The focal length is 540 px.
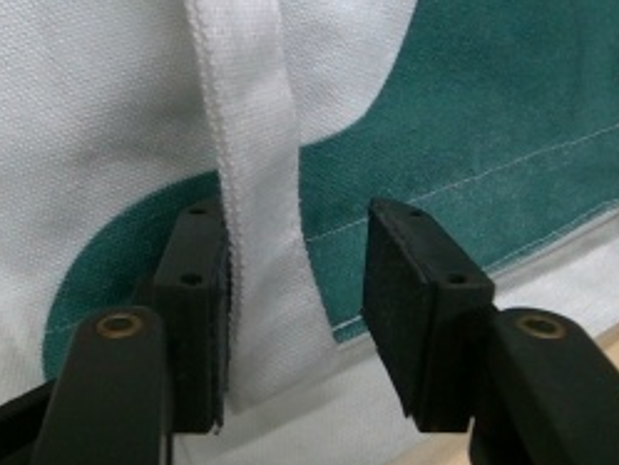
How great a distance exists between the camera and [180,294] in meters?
0.076

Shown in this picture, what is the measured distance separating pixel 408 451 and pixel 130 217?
10.1 cm

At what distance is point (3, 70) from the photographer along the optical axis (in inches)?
3.53

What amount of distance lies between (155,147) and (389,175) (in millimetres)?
58

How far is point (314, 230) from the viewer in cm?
12.4

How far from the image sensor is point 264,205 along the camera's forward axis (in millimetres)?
103

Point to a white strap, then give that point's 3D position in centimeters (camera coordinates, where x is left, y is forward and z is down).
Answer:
(257, 133), at (1.0, 9.8, -1.8)

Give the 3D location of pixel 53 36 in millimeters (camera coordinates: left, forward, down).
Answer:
(50, 101, -38)

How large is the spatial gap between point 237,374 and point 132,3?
77 millimetres

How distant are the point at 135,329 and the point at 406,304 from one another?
0.138 feet

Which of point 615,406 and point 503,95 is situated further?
point 503,95

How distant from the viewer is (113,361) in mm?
64

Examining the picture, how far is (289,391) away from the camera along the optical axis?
12.2 centimetres

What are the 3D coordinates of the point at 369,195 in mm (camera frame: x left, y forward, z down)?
(-14, 131, -9)

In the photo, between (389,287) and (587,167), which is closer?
(389,287)

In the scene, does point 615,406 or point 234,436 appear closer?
point 615,406

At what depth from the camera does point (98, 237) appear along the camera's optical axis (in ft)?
0.326

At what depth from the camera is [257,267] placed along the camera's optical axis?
0.105m
